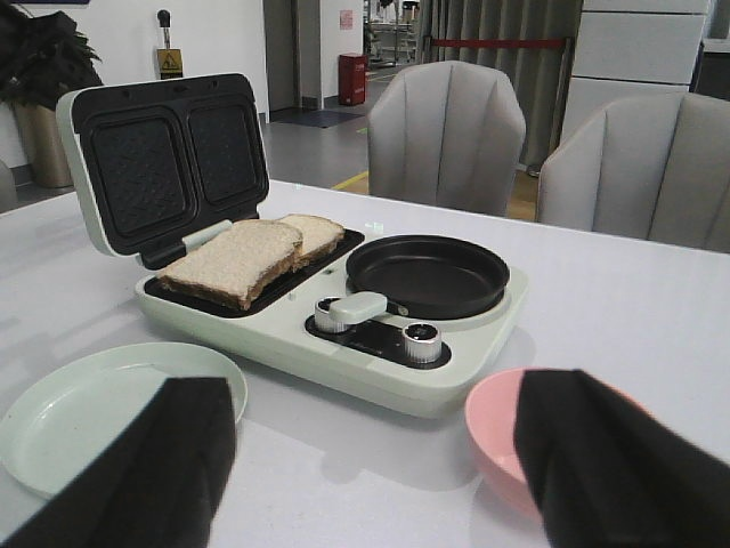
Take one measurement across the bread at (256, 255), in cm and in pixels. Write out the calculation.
Real size: about 13.1 cm
Edges: (195, 295), (298, 230)
Size in pixels = sqrt((298 - 195)^2 + (295 - 230)^2) = 122 px
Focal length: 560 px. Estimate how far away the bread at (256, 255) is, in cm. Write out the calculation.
Depth = focal length * real size / size in pixels = 560 * 13.1 / 122 = 60.1 cm
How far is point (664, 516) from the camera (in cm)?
6.8
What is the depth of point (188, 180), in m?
0.636
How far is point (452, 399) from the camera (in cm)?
42.9
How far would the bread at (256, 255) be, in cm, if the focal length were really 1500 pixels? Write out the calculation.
Depth = focal length * real size / size in pixels = 1500 * 13.1 / 122 = 161.1 cm
